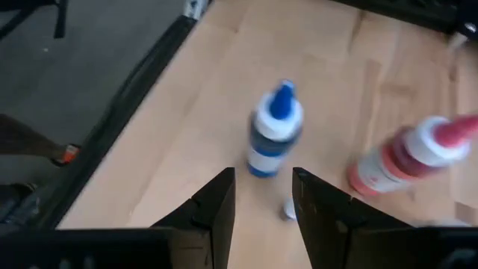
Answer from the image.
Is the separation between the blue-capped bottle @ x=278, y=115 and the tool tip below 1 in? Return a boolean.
false

